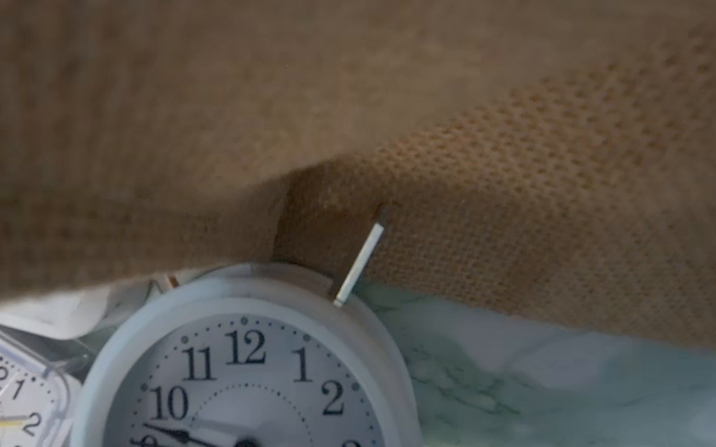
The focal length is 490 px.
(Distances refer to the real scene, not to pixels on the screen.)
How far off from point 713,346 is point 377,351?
10.1 centimetres

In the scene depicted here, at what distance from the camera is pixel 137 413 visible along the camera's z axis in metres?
0.103

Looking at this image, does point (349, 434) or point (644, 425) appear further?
point (644, 425)

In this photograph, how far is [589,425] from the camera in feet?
0.505

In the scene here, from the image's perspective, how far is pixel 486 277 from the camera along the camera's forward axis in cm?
14.8

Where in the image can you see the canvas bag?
(209,41)

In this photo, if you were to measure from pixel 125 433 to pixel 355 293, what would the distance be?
76 millimetres

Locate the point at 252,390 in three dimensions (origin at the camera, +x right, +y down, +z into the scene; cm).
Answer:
(-2.4, 3.6, 10.7)

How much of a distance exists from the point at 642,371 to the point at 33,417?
6.83 inches

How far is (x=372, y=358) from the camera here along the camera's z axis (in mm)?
108

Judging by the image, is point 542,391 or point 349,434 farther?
point 542,391

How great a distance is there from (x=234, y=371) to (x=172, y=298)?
0.022 metres

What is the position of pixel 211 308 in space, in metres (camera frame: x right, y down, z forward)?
(-0.033, 0.018, 0.102)

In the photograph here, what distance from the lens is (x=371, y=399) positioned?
0.106 metres

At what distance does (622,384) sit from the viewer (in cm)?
15.5

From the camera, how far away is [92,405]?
0.096 m

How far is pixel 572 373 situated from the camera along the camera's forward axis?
0.506 ft
